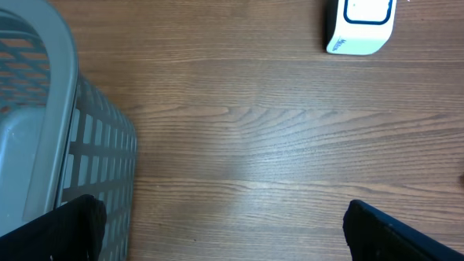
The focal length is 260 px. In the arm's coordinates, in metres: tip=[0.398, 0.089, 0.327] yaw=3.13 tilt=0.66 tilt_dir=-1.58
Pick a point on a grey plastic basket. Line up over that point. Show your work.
Grey plastic basket: pixel (54, 142)
Spot straight below the gripper: (223, 181)
Offset right in the image ≈ -0.100 m
Offset up in the image ≈ 0.031 m
Image right, in the arm's axes = (cos(yaw), sin(yaw)) = (cos(3.13), sin(3.13)) = (-1.000, 0.012)
Image up, in the arm's axes = (-sin(yaw), cos(yaw)) = (-0.012, -1.000)
Move = offset right * image right + offset up * image up = -0.100 * (-1.000, 0.012) + 0.031 * (-0.012, -1.000) = (0.100, -0.032) m
New position = tip + move = (0.398, 0.089) + (0.100, -0.032) = (0.498, 0.057) m
Length of the move = sqrt(0.100^2 + (-0.032)^2) = 0.105 m
Lined up before the move (within 0.02 m)? 0.105 >= 0.02, so no
